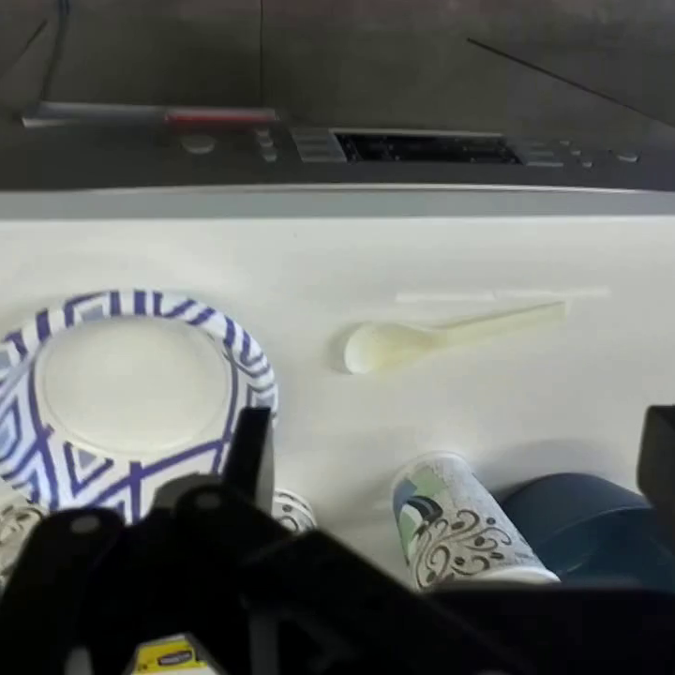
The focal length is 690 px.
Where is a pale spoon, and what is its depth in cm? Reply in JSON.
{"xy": [450, 337], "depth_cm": 42.3}
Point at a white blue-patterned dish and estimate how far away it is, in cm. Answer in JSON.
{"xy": [129, 384], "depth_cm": 38.8}
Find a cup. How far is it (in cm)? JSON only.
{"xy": [463, 529], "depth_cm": 41.1}
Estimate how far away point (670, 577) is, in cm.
53.0
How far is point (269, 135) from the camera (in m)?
0.472
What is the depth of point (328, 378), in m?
0.421
